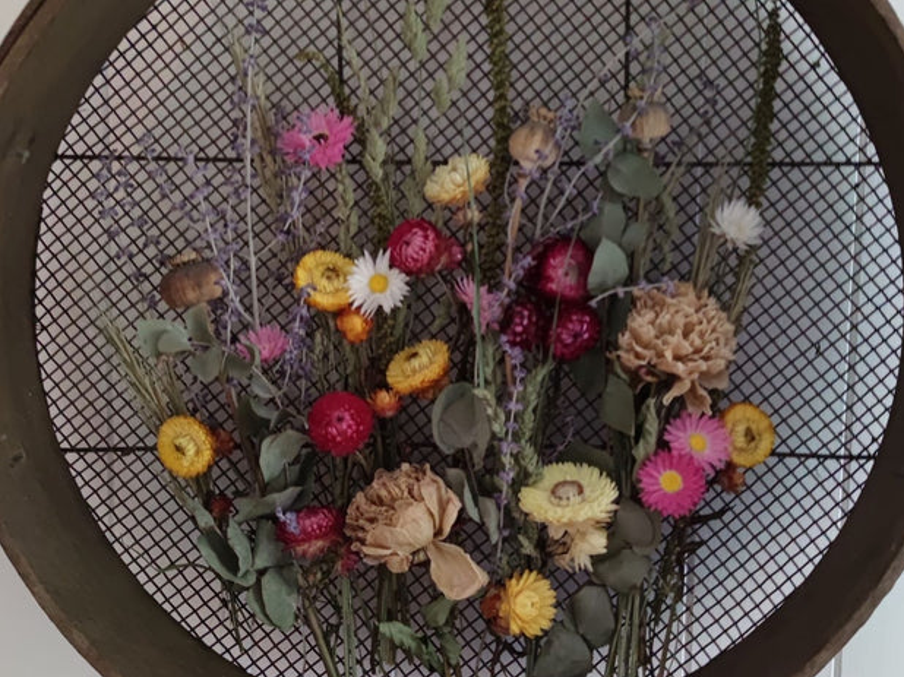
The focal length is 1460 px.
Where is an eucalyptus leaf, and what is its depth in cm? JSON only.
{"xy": [461, 421], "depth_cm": 62.8}
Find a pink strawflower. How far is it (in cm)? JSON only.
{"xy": [318, 138], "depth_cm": 64.5}
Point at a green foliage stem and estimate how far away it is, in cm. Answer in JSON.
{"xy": [498, 89], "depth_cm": 66.0}
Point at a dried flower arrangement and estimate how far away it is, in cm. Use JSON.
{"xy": [462, 351], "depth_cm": 66.2}
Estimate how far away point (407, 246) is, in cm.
62.5
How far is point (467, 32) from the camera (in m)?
0.682
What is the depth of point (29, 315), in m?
0.682
